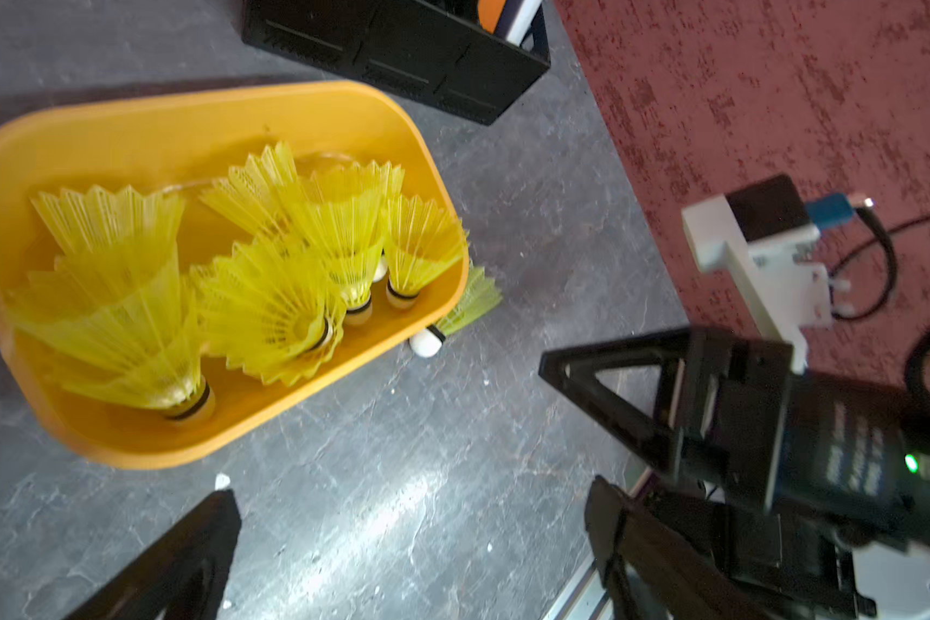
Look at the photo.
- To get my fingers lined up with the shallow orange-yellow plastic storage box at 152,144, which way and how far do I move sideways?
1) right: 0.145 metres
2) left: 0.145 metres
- 2) left: 0.145 metres
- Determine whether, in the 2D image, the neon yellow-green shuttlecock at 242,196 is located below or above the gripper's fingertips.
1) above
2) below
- 1) above
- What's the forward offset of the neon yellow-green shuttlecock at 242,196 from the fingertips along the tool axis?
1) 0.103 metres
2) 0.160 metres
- 2) 0.160 metres
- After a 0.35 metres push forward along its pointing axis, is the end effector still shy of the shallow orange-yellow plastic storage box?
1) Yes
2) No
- 2) No
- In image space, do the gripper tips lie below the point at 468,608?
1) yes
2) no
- 2) no
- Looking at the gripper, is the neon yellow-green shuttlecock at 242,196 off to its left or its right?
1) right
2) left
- 2) left
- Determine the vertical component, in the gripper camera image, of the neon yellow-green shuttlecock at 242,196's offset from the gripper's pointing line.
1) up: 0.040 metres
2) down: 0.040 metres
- 1) up: 0.040 metres
